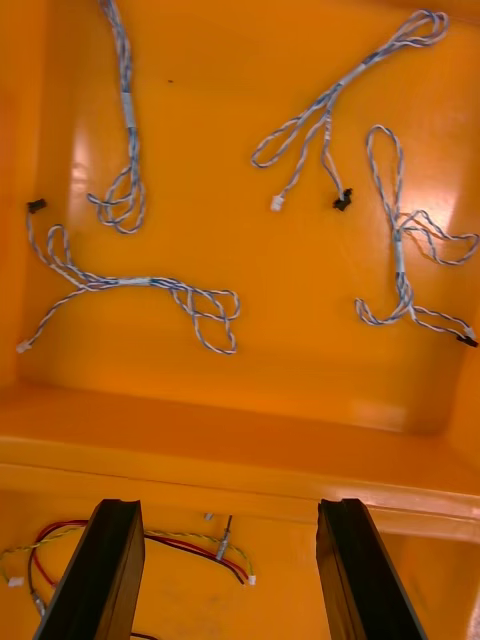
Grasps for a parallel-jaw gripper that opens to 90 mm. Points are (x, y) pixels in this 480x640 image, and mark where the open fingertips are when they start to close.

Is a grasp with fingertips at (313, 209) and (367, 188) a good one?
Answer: Yes

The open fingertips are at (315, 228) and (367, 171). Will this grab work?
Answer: Yes

